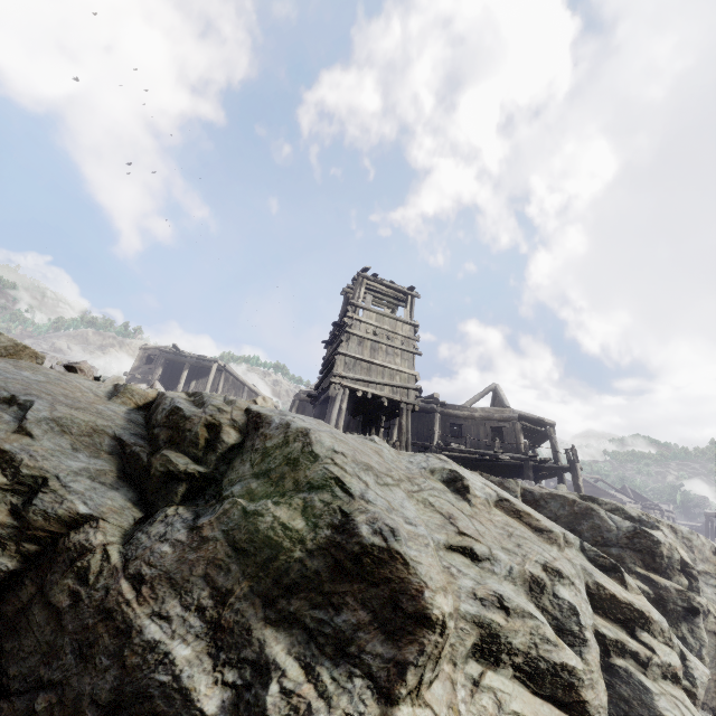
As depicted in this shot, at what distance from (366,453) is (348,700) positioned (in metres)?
2.61

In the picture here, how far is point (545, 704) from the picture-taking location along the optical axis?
164 inches

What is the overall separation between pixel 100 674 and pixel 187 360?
30713 millimetres

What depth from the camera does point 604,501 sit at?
9242mm

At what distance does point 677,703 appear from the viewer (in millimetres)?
5230

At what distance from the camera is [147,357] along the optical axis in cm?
3136

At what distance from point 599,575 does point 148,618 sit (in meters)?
6.66

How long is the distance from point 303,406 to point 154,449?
19.6 meters

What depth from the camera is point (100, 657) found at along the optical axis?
330 centimetres

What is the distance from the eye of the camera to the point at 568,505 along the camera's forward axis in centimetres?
890

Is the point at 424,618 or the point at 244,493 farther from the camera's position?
the point at 244,493

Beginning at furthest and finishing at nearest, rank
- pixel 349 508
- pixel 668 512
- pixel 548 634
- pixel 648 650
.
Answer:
pixel 668 512 > pixel 648 650 > pixel 548 634 > pixel 349 508

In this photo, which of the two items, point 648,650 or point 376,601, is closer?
point 376,601

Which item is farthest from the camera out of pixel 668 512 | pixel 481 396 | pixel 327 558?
pixel 668 512

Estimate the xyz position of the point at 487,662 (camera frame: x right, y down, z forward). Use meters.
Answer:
(1.46, 3.43, 4.03)

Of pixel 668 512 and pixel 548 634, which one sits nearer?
pixel 548 634

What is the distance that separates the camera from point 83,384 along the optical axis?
6.48 metres

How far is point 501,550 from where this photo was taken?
519 centimetres

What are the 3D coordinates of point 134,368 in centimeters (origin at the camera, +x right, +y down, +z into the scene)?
(-1923, 92, 3084)

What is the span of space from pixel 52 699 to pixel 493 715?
168 inches

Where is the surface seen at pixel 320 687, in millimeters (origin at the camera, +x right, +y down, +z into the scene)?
(-312, 2745, 2982)

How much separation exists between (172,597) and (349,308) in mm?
12702

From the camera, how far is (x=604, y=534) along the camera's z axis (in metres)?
8.41
